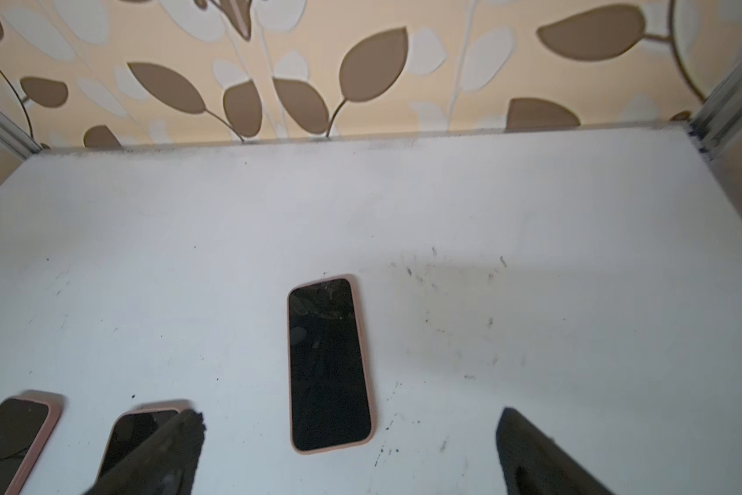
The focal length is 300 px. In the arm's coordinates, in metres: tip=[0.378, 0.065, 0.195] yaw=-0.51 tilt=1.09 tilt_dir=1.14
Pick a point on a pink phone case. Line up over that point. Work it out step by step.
Pink phone case: pixel (350, 278)
Where the gripper would land: (378, 459)
Offset right in the picture ~ -0.020 m
Offset up in the picture ~ 0.162 m
Picture right, in the arm's axes = (cos(yaw), sin(yaw)) = (cos(-0.51), sin(-0.51)) = (0.873, -0.488)
Picture up, in the arm's axes = (-sin(yaw), cos(yaw)) = (0.488, 0.873)
Move = offset right * picture right + offset up * picture up = -0.020 * (0.873, -0.488) + 0.162 * (0.488, 0.873) = (0.062, 0.151) m
New position = tip + move = (0.378, 0.065) + (0.062, 0.151) = (0.440, 0.216) m
Length of the move = sqrt(0.062**2 + 0.151**2) = 0.163 m
Lined up to begin with (within 0.02 m)? 0.163 >= 0.02, so no
